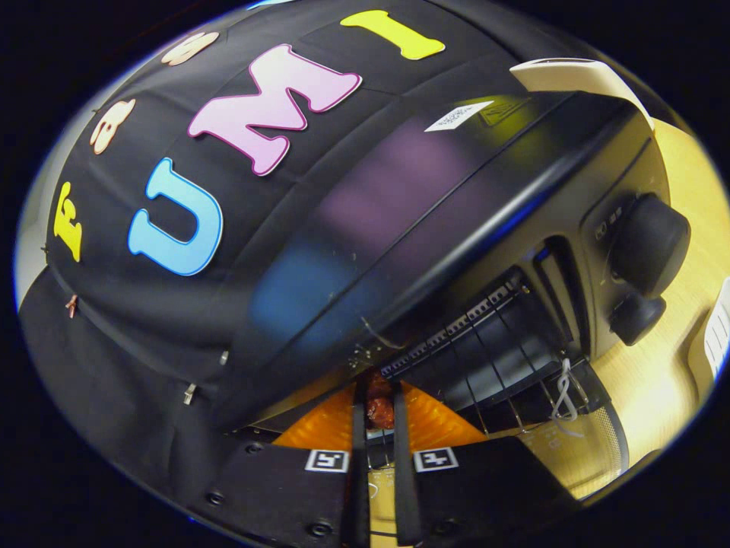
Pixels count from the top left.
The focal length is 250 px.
- closer to camera (pixel (237, 326) vs pixel (195, 256)): pixel (195, 256)
- pixel (268, 168) depth value: 48.0 centimeters
- depth diff pixel (214, 301) - pixel (319, 173): 12.7 centimeters
- camera proximity pixel (220, 306) vs pixel (226, 170): pixel (226, 170)
- range pixel (319, 173) to pixel (226, 170): 22.2 centimeters
